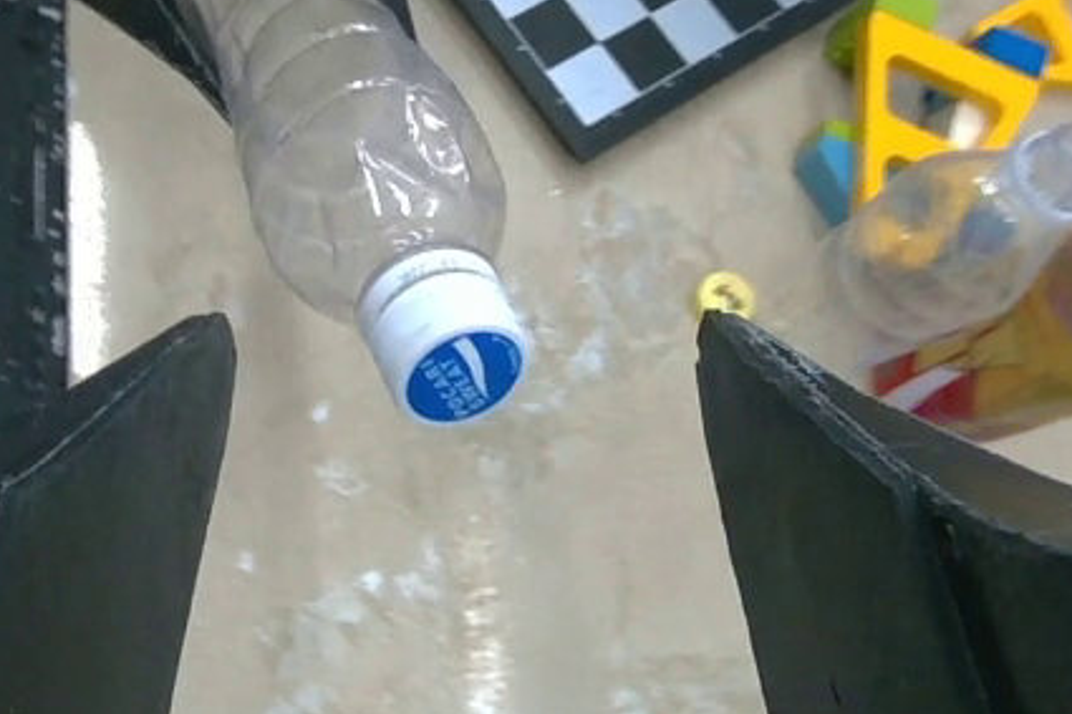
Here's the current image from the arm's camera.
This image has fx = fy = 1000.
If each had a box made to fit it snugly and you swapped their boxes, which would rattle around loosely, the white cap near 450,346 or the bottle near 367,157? the white cap
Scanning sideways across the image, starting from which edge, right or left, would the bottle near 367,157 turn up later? right
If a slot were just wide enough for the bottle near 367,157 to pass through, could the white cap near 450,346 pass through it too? yes
